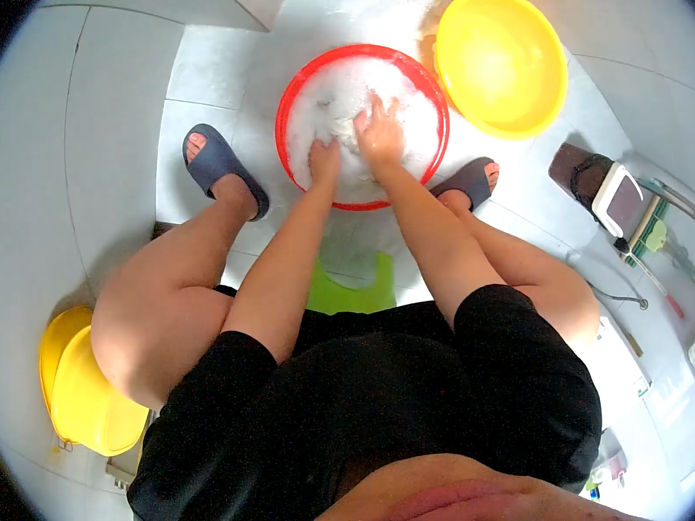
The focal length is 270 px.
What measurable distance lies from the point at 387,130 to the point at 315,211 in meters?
0.240

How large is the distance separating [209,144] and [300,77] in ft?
0.886

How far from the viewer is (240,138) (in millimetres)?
558

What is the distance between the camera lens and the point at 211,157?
1.747 ft

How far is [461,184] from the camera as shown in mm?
664

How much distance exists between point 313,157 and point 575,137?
85.5 centimetres

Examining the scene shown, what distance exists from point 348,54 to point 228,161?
35.8 cm

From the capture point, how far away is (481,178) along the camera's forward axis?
65.0 cm

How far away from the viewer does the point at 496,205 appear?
0.731 metres

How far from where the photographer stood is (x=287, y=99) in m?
0.440

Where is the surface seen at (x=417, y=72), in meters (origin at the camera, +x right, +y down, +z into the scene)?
(0.133, -0.375, 0.424)

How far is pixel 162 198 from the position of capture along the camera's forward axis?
609 millimetres

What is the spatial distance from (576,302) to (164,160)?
918mm

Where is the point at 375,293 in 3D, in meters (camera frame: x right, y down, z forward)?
(0.073, 0.088, 0.700)

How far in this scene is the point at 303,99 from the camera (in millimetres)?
445

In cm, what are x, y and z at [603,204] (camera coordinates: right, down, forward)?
(69.0, -15.0, 46.1)

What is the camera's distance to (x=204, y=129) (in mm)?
518
